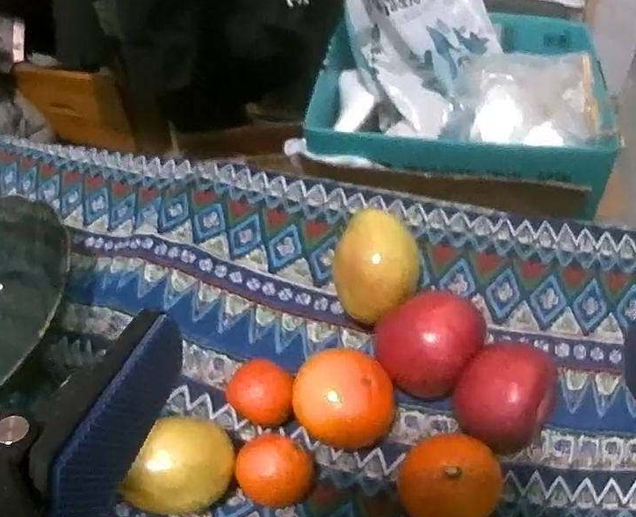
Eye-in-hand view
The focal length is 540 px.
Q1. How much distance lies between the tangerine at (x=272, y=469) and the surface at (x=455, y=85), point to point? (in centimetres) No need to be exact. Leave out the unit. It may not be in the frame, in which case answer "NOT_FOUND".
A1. 46

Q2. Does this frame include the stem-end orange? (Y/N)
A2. Y

